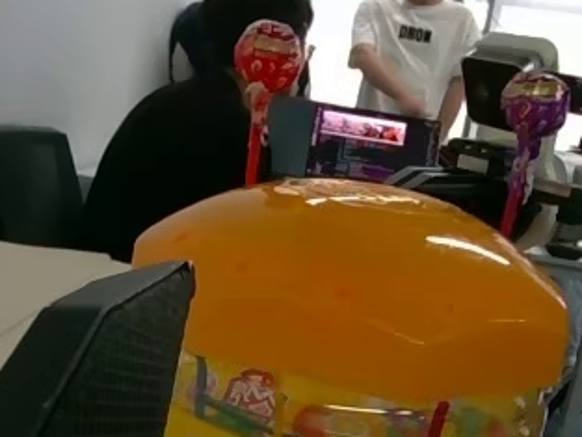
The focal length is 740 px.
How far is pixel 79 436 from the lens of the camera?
0.07m

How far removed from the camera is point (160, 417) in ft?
0.29

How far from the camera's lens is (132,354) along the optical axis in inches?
3.13

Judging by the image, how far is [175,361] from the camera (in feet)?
0.32

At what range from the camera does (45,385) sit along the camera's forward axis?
67 mm

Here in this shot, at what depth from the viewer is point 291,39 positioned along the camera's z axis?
12.08 inches

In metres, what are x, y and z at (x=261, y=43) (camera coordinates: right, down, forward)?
(-0.011, -0.069, 0.299)

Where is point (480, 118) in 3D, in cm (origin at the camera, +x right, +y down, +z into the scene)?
(10.5, -5.6, 39.7)

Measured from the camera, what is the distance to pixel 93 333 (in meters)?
0.07

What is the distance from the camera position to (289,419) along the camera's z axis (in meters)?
0.13

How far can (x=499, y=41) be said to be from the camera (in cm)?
38.3
